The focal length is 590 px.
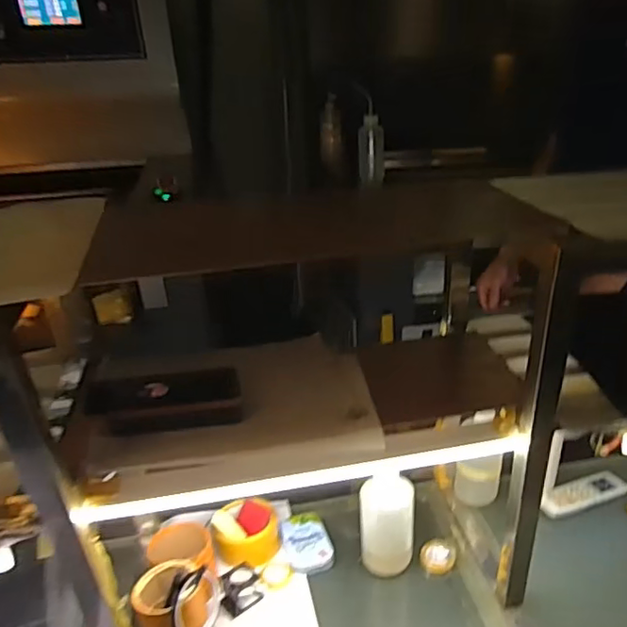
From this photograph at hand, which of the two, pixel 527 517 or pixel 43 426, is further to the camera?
pixel 527 517

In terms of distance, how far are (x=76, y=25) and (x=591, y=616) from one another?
7.444 ft

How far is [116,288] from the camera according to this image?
5.860 ft

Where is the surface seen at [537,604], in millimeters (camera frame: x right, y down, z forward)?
(393, 510, 934)

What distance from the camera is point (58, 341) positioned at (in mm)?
802

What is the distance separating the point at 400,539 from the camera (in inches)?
31.11

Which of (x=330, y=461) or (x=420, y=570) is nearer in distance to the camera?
(x=330, y=461)

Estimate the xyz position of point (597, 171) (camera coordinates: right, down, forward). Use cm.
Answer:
(55.2, -26.6, 117.4)

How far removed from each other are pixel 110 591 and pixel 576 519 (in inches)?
30.12

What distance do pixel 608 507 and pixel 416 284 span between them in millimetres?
1168

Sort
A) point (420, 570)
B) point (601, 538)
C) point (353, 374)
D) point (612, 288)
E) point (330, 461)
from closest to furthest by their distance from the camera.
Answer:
point (330, 461) → point (353, 374) → point (420, 570) → point (601, 538) → point (612, 288)

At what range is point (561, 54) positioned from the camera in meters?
1.292

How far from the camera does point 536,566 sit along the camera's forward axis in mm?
959

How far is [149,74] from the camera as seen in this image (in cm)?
229.8

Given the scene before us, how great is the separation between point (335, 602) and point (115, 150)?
213.8 cm

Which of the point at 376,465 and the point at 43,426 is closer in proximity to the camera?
the point at 43,426

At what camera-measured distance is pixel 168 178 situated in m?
1.903

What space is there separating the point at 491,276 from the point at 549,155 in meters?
0.282

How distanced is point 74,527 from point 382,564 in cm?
43.2

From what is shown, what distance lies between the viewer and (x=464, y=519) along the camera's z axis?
0.981 metres

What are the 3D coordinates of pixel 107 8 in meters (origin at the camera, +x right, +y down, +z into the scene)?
(-0.640, -0.932, 2.171)

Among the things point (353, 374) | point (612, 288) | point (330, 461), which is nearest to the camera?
point (330, 461)

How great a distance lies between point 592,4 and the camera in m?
1.166
